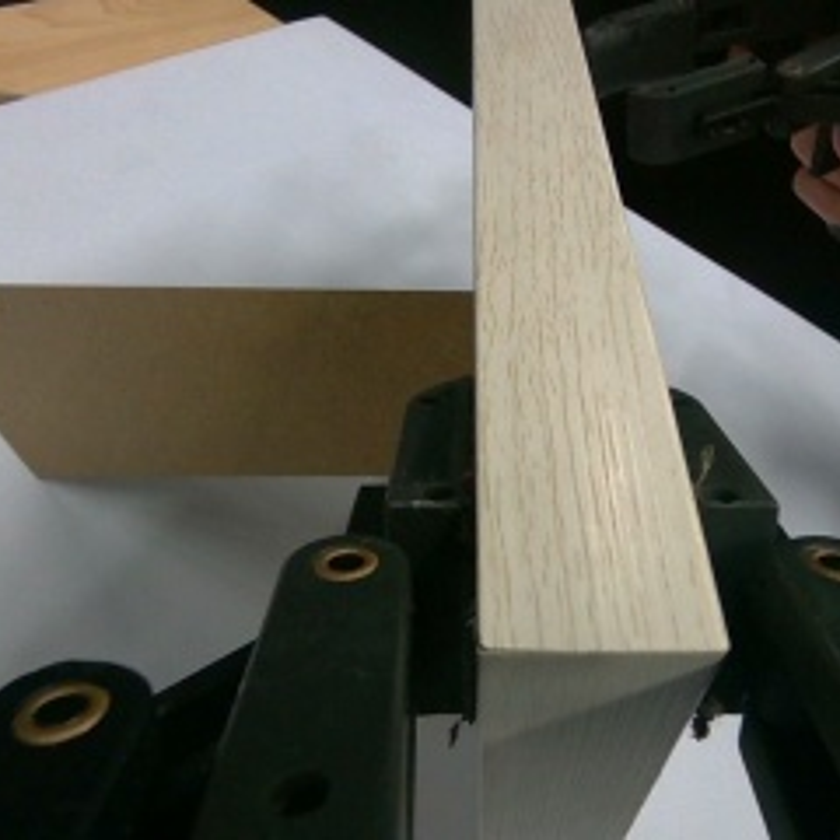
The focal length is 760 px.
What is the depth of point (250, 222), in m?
0.370
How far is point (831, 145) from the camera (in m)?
0.264
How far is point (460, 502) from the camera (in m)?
0.083
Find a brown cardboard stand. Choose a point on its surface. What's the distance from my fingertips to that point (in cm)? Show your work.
Where the fingertips would meet: pixel (541, 471), depth: about 11.4 cm
Brown cardboard stand: pixel (208, 379), depth: about 22.9 cm
Forward = object depth - fingertip depth = 22.9 - 11.4 = 11.5 cm
Right of the fingertips: about -9.0 cm
Down from the fingertips: about -2.0 cm
Distance = sqrt(forward^2 + right^2 + down^2) = sqrt(11.5^2 + (-9.0)^2 + (-2.0)^2) = 14.7 cm
